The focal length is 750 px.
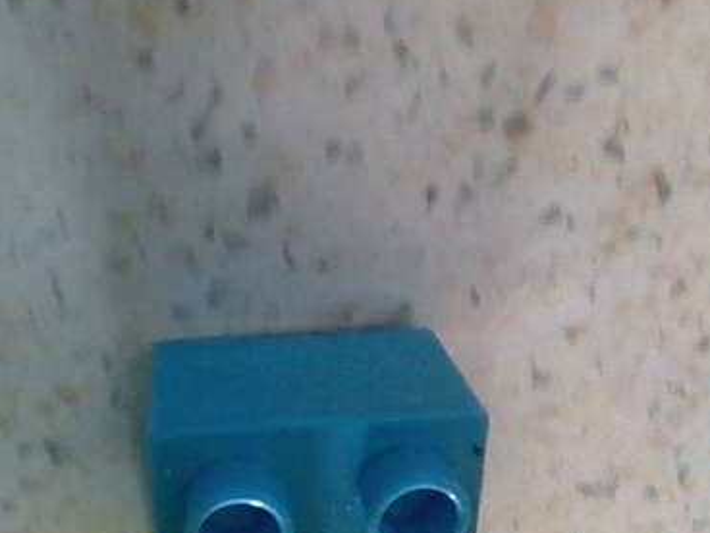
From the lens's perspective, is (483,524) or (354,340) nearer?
(354,340)

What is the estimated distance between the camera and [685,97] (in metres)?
0.089

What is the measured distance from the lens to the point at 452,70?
80 millimetres

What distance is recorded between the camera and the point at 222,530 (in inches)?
2.59

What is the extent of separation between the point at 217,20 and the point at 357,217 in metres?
0.025

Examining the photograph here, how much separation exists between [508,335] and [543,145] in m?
0.023

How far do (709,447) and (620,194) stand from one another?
0.044 meters

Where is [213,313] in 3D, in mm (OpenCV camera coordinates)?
(-16, 5, 82)

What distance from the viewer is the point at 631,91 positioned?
8.7cm

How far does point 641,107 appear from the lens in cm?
8.8

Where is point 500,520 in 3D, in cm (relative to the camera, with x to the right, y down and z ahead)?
(2.0, 3.5, 10.4)

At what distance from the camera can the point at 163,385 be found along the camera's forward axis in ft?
0.236

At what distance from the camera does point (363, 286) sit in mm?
86

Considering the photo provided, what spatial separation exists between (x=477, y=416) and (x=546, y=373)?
0.104ft

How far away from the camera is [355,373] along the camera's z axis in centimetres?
7.5

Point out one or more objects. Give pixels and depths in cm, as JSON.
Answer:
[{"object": "small blue studded plastic brick", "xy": [317, 489], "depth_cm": 6.8}, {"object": "speckled table", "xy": [616, 141], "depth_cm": 8.8}]
